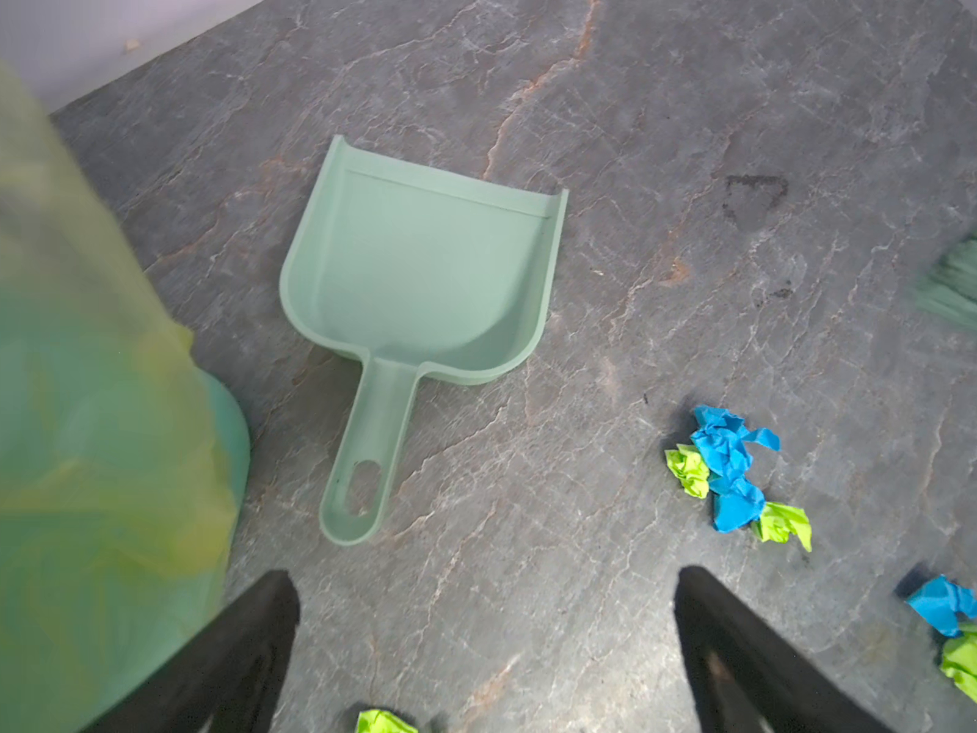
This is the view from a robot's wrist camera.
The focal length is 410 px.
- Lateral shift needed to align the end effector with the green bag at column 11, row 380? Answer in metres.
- Left by 0.077 m.
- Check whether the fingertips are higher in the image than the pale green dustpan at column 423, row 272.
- No.
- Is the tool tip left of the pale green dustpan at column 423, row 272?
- No.
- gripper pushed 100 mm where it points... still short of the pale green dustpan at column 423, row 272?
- Yes.
